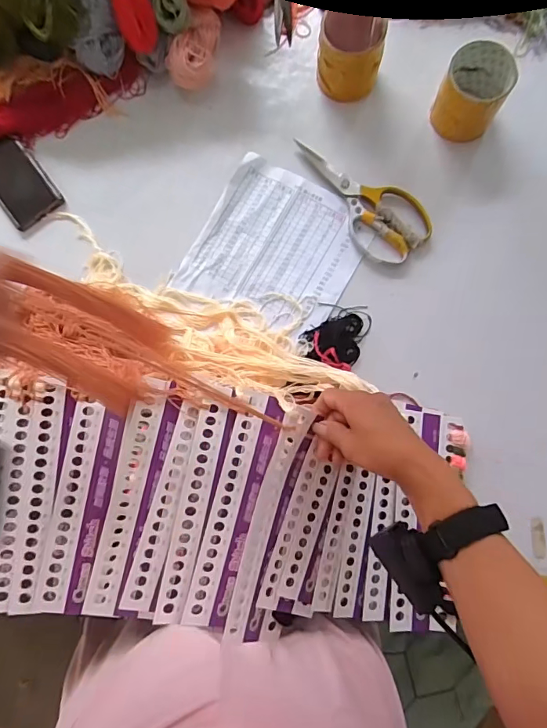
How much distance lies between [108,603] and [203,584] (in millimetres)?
95

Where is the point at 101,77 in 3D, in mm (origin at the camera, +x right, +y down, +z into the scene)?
(-239, -399, 625)

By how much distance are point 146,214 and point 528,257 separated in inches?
20.34

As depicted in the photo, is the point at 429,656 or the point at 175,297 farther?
the point at 429,656

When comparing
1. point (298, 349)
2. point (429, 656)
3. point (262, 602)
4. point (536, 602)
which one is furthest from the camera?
point (429, 656)

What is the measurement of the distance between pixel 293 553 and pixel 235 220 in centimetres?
42.3

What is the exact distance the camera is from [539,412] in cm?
57.3

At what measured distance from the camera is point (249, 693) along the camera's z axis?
34.0 cm

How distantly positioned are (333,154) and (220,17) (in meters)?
0.244

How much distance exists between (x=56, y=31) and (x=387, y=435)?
2.042ft

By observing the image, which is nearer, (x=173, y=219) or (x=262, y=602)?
(x=262, y=602)

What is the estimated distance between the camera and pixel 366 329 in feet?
1.925

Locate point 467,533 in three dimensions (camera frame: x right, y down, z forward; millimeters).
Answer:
(151, 132, 351)

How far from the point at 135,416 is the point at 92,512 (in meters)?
0.108

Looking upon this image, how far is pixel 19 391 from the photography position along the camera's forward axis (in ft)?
1.601

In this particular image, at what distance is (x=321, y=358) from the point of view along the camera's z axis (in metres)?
0.564

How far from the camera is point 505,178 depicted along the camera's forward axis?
589 mm

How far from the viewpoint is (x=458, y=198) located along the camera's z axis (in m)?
0.591

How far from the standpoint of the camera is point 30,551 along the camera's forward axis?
1.538ft

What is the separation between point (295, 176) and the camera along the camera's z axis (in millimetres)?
612

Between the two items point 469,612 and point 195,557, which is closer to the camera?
point 469,612

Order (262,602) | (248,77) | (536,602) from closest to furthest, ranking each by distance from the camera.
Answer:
1. (536,602)
2. (262,602)
3. (248,77)

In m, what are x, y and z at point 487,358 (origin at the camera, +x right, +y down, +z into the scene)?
(0.280, -0.008, 0.591)
